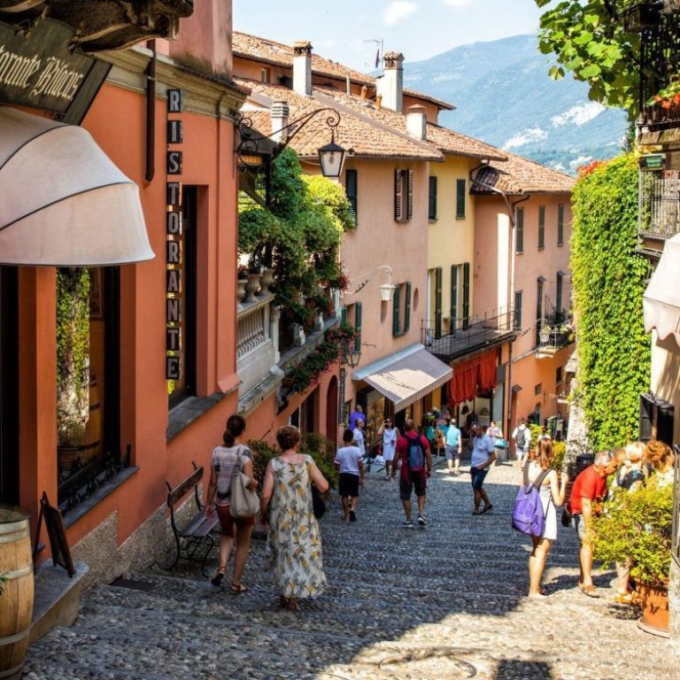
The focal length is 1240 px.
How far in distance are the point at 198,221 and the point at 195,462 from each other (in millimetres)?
2564

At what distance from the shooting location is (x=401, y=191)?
34062 millimetres

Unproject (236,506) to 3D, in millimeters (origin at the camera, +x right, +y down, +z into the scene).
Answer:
(-805, 1302, 9688)

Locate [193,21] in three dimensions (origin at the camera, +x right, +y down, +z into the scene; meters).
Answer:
(-1.45, -3.15, 12.29)

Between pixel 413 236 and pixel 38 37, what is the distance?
2876 cm

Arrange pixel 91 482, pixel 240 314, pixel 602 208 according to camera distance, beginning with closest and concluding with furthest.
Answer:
pixel 91 482
pixel 240 314
pixel 602 208

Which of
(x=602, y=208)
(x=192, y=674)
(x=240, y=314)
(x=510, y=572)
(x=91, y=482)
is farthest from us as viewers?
(x=602, y=208)

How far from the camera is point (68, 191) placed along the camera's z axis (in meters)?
6.74

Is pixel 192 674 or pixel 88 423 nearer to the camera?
pixel 192 674

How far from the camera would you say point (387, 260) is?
109ft

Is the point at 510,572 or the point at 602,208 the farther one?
the point at 602,208

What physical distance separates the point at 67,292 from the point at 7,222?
2063mm

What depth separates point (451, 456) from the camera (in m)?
29.0

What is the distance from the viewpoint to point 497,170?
4303 centimetres

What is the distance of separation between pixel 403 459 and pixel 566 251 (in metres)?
34.9

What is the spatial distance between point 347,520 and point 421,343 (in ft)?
67.9

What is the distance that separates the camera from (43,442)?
7738mm

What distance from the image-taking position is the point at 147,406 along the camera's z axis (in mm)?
10453

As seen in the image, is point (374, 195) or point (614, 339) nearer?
point (614, 339)

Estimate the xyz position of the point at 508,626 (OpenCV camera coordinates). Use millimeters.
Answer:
(1275, 2165, 9383)

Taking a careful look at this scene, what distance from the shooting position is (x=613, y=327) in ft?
60.6

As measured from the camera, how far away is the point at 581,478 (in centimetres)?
1126

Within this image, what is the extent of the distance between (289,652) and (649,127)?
9.29 m
